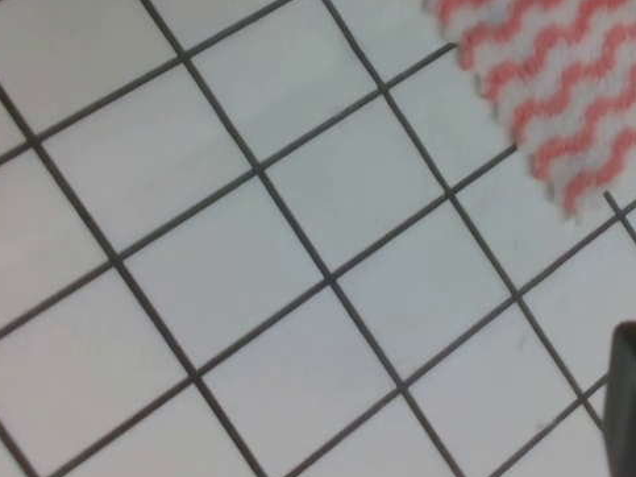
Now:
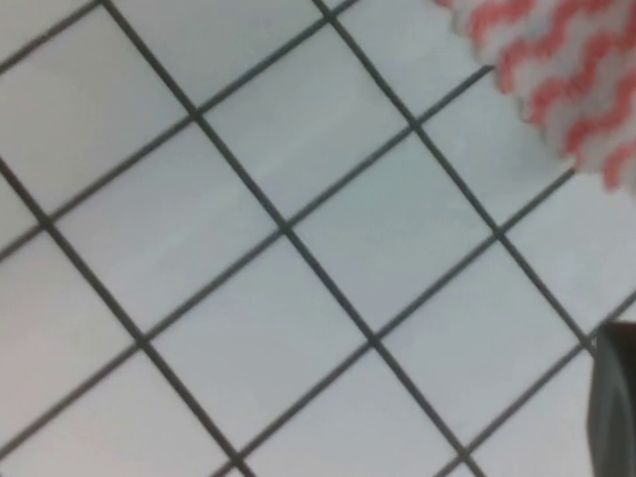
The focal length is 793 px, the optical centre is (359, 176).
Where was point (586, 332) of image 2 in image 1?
[519, 289]
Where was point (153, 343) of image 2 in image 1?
[126, 263]
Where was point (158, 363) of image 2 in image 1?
[129, 281]
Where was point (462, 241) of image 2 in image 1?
[417, 197]
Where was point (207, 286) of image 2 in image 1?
[181, 215]
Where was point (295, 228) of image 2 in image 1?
[267, 170]
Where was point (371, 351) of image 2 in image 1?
[327, 288]
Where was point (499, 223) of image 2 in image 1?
[451, 185]
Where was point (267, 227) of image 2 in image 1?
[242, 167]
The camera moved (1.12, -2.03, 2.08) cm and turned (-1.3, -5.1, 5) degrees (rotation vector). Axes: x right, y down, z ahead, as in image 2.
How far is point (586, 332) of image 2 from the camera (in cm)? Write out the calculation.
In image 1: (519, 289)
Lens distortion: small
With the camera's turn undone = (519, 289) rotated by (1.3, 5.1, -5) degrees = (602, 255)
Disparity in y = 255 - 332 = -77 px
Pixels from centre = 255 - 176 = 79 px
Depth = (focal length · move down - pixels from centre · move ahead) / disparity = (793 · (-2.03) - 79 · 2.08) / (-77) = (-1609.79 - 164.32) / (-77) = -1774.11 / (-77) = 23.0 cm
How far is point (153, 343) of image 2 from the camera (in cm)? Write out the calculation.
In image 1: (126, 263)
Lens distortion: small
With the camera's turn undone = (126, 263) rotated by (1.3, 5.1, -5) degrees = (209, 260)
Disparity in y = 260 - 343 = -83 px
Pixels from centre = 260 - 176 = 84 px
Depth = (focal length · move down - pixels from centre · move ahead) / disparity = (793 · (-2.03) - 84 · 2.08) / (-83) = (-1609.79 - 174.72) / (-83) = -1784.51 / (-83) = 21.5 cm
